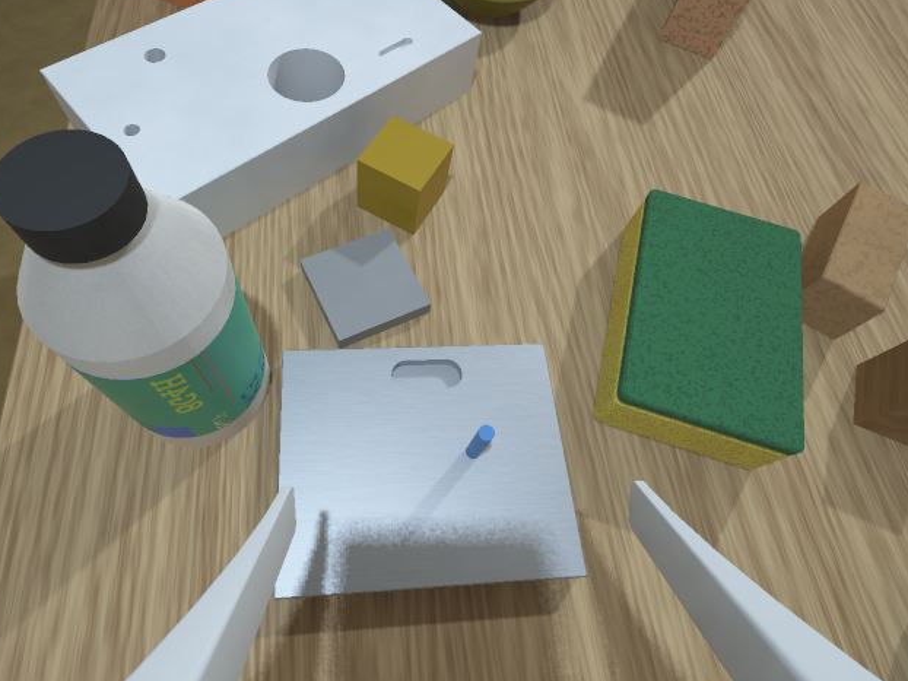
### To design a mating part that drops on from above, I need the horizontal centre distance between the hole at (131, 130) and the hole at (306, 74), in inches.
3.4 in

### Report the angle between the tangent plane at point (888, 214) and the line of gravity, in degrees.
90°

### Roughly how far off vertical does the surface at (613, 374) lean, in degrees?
0°

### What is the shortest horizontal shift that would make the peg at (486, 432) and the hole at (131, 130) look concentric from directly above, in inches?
8.1 in

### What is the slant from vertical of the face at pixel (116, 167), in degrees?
90°

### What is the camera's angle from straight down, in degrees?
27°

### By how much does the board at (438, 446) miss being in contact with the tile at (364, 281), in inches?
0.2 in

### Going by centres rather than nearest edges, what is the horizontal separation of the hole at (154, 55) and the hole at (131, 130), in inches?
2.0 in

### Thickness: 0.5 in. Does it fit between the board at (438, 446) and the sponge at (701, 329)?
Yes

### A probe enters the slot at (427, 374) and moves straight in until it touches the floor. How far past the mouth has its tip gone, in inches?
0.2 in

